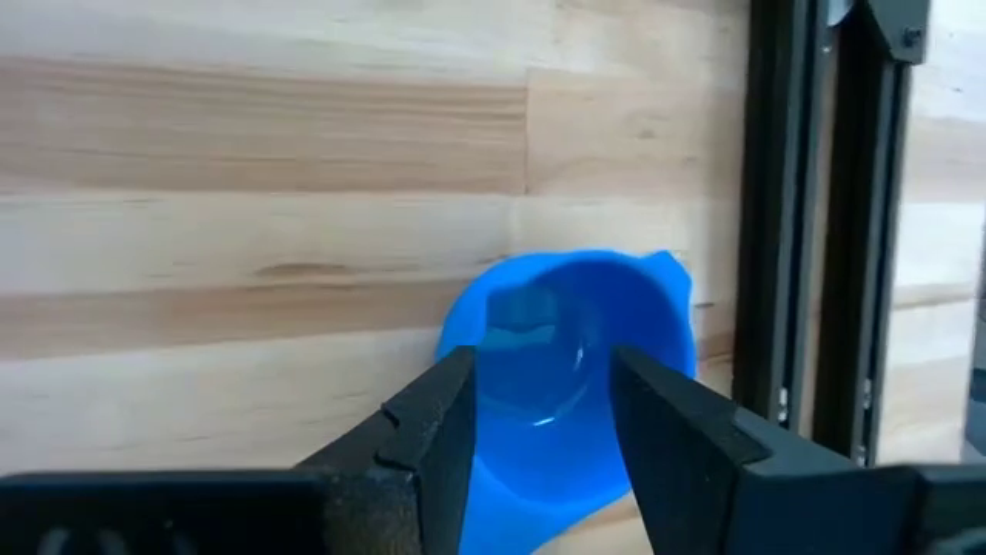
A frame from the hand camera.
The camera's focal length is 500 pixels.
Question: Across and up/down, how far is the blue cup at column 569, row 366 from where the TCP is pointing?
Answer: Move the gripper 14 millimetres to the right and 35 millimetres down.

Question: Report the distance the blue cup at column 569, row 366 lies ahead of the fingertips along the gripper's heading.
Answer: 60 millimetres.

